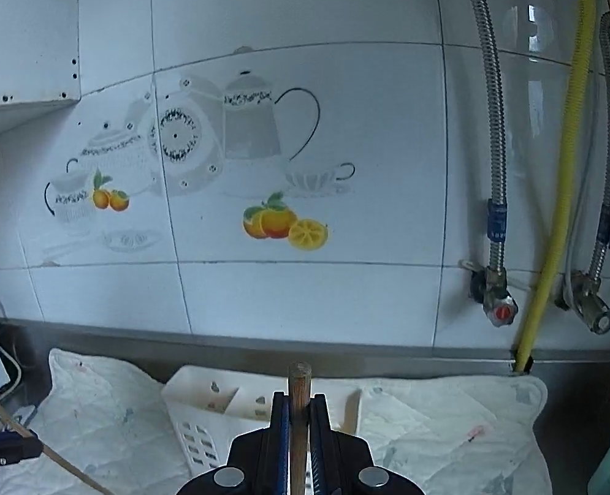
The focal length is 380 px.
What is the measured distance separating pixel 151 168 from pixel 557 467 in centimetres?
64.9

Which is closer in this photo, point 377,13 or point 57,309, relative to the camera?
point 377,13

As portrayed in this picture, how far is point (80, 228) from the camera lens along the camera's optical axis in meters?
0.49

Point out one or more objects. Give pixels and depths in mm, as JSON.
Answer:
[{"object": "holder", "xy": [203, 415], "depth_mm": 314}, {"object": "tiled wall", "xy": [536, 149], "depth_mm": 351}, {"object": "mat", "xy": [449, 433], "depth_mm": 421}]

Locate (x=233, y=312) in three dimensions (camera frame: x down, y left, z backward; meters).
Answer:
(0.084, 0.094, -0.485)

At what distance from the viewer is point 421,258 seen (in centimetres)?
41.7

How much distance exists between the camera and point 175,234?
0.46 meters

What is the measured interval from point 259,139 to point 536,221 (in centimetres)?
32.5

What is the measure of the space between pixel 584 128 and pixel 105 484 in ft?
2.35

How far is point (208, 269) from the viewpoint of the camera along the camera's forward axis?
472 millimetres

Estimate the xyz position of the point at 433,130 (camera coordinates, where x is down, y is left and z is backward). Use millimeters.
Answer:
(-127, -134, -372)

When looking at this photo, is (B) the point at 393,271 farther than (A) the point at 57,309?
No

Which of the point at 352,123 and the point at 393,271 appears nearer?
the point at 352,123

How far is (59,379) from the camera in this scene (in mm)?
540

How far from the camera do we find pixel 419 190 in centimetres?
39.4

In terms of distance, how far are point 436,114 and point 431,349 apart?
0.918 feet

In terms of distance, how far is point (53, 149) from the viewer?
1.499 ft

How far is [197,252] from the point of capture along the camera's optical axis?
46.7 centimetres
